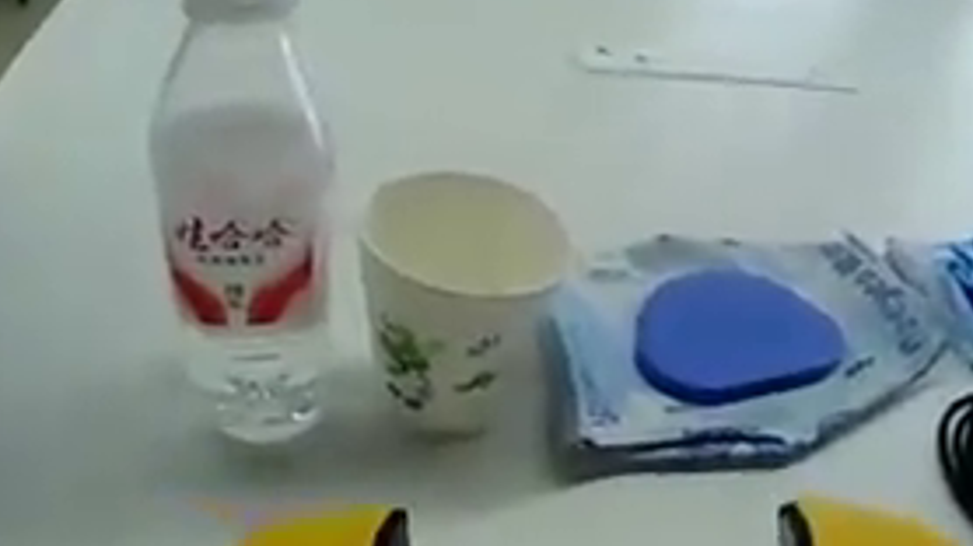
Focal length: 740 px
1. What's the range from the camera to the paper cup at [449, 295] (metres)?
About 0.220 metres.
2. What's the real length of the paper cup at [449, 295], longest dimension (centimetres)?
About 9.6 centimetres.
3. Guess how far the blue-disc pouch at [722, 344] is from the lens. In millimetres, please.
About 329 millimetres.
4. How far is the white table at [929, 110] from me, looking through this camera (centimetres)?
About 70.8 centimetres.
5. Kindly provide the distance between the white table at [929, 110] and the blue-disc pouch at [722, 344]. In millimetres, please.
About 500 millimetres.
